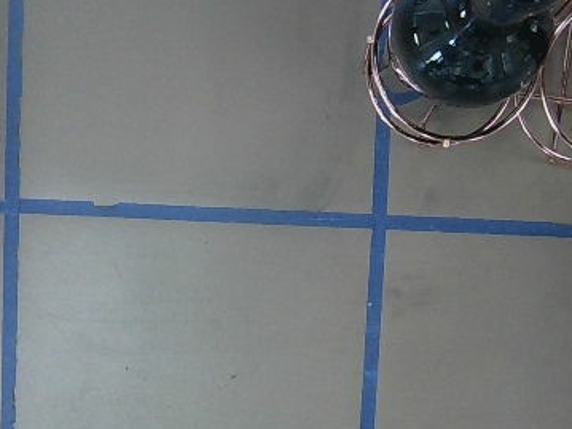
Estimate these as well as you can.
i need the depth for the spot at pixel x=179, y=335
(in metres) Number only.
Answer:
0.503
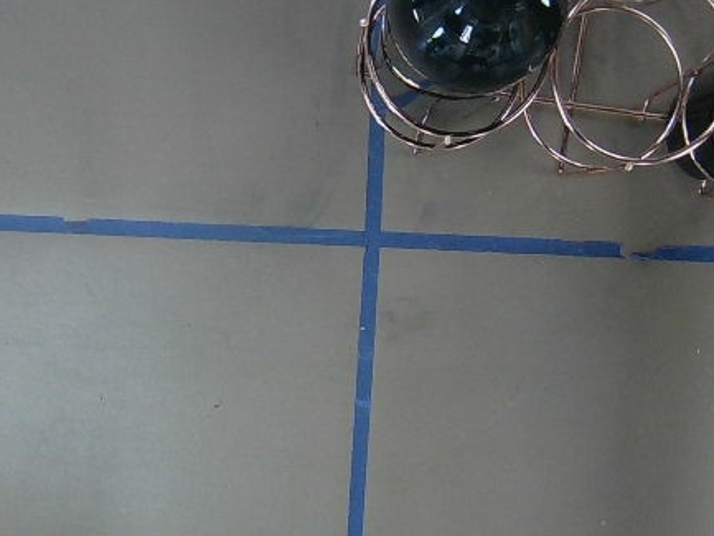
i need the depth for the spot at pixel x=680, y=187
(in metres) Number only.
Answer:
0.474
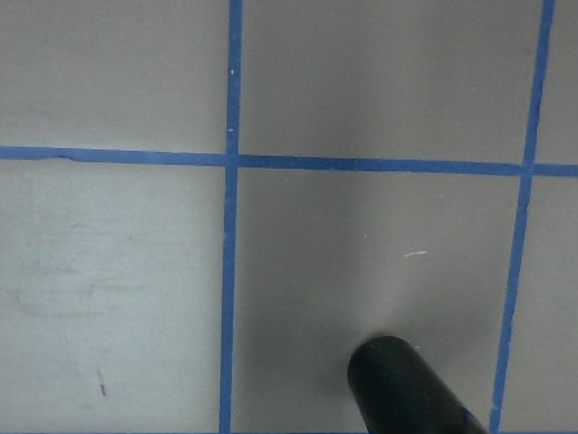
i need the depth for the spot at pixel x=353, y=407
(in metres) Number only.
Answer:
0.516
